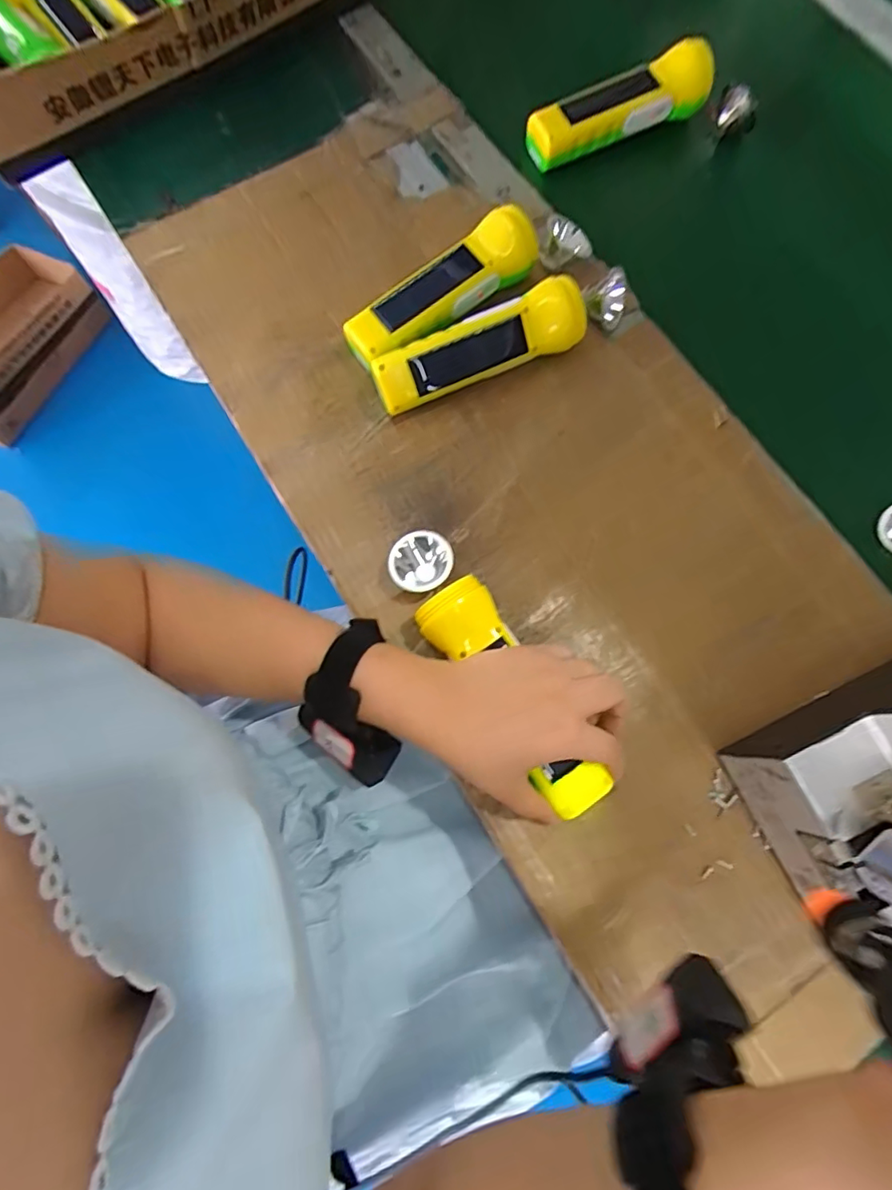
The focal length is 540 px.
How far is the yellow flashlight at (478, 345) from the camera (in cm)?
42.2
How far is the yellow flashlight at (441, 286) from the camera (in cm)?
43.1
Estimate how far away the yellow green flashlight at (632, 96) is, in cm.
49.2
